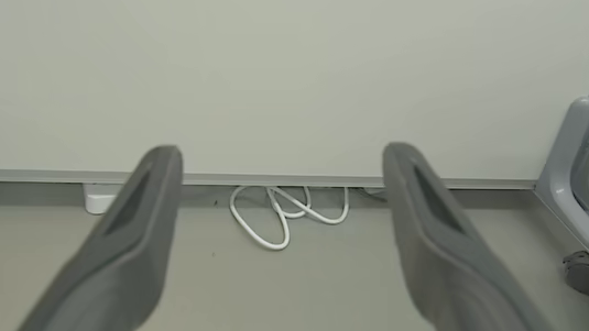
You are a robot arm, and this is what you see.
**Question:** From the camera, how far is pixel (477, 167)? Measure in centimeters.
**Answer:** 88.8 cm.

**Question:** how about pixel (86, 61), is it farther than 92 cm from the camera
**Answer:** Nope.

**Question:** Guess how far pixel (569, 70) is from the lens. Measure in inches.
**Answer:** 31.6 in.

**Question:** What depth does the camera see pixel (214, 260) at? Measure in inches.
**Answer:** 31.0 in.

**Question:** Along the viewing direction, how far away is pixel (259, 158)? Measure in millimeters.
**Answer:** 819 mm.

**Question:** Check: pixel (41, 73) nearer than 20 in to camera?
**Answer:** Nope.

